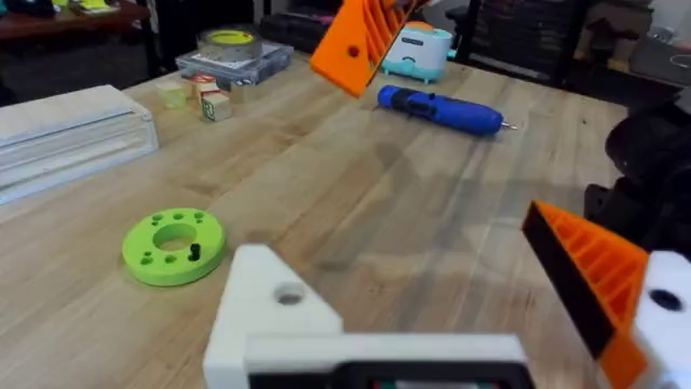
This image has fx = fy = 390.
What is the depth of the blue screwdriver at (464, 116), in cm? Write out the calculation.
Actual size: about 23.9 cm
Edge pixels: (378, 94), (514, 129)
Size in pixels = sqrt((514 - 378)^2 + (129 - 94)^2) = 140 px
Distance = focal length * actual size / size in pixels = 390 * 23.9 / 140 = 66.6 cm
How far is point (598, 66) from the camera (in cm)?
168.6
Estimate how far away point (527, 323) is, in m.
0.351
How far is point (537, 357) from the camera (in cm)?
32.5
